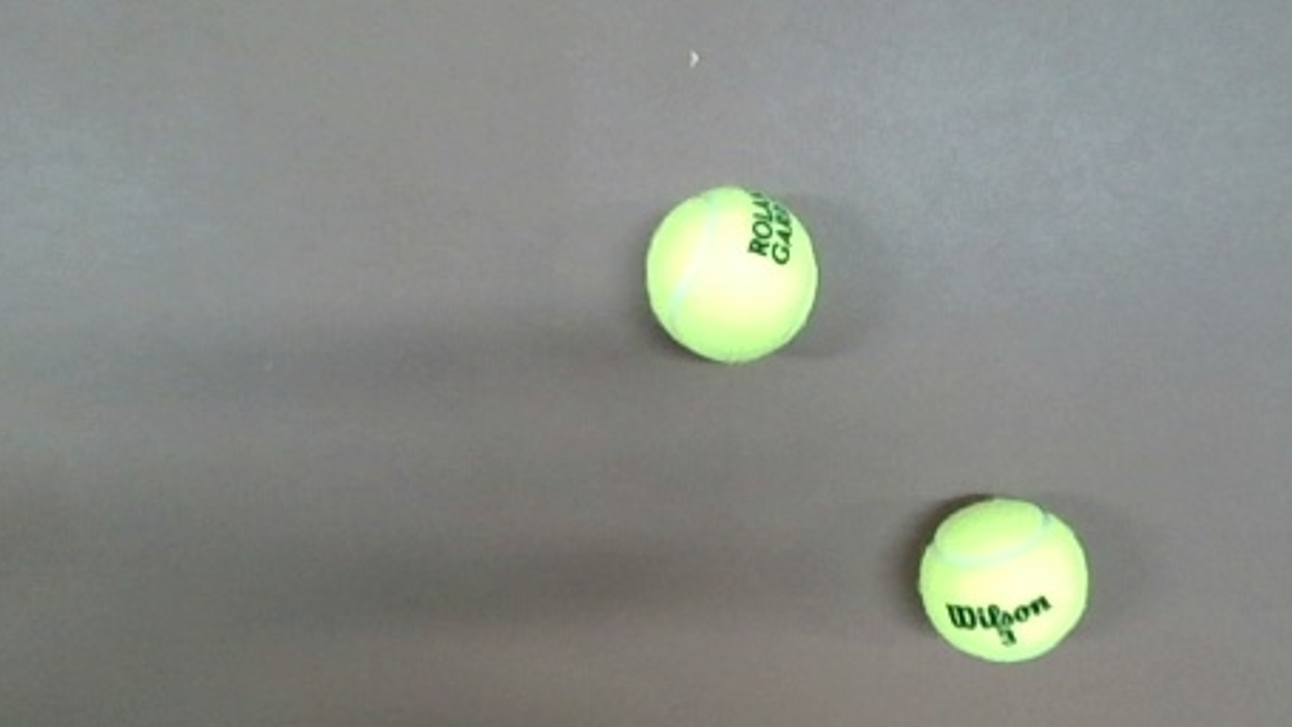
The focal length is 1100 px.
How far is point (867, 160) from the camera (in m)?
0.453
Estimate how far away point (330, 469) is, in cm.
49.5
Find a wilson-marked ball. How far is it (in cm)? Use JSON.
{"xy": [1003, 577], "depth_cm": 43.1}
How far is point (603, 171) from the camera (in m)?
0.459
